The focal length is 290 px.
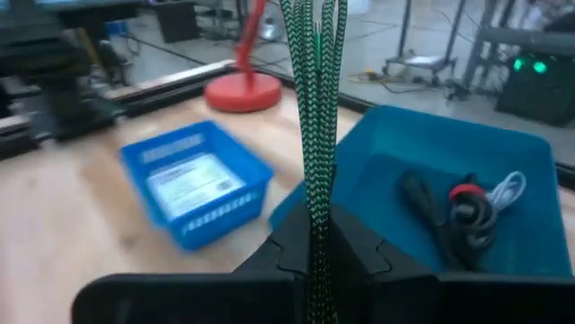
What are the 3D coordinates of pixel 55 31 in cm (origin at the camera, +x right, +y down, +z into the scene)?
(-31.8, -18.0, 39.5)

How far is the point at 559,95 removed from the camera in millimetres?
2060

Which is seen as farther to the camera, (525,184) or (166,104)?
(166,104)

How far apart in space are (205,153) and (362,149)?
201 millimetres

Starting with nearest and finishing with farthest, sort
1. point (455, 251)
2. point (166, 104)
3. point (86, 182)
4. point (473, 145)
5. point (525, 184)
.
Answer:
point (455, 251)
point (525, 184)
point (473, 145)
point (86, 182)
point (166, 104)

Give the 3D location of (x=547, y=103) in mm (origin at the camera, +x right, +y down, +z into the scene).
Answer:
(1898, -437, 2124)

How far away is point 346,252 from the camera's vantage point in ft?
0.24

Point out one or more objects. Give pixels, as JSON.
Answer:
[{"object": "green-and-black braided cable", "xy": [314, 99]}]

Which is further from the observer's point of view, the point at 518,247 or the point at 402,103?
the point at 402,103

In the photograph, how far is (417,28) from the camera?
3.30 meters

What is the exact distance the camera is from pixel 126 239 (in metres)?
0.30

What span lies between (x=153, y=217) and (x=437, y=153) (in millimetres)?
328

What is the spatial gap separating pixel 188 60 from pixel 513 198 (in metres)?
3.67

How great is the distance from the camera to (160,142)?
1.127ft

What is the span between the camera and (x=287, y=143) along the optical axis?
1.440 ft

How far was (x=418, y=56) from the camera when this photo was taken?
3163 millimetres

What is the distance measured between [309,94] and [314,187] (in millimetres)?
32

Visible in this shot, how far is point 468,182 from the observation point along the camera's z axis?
1.011 feet
